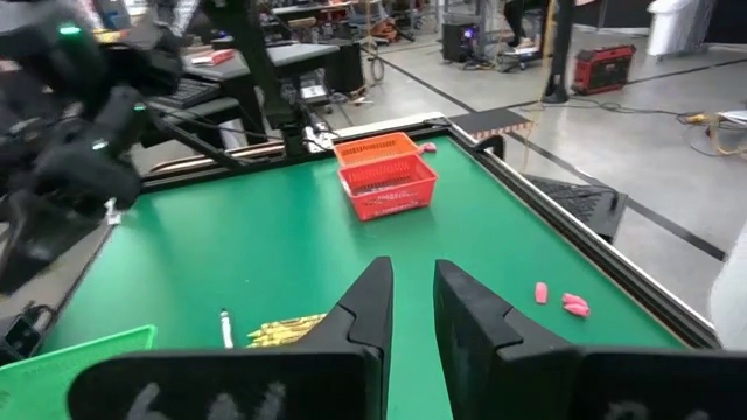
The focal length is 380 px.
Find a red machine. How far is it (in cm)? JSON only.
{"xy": [602, 63], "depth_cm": 331.3}
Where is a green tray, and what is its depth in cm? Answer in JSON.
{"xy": [37, 378], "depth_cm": 40.2}
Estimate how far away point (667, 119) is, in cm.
280.2
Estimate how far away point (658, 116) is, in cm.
287.4
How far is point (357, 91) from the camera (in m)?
3.707
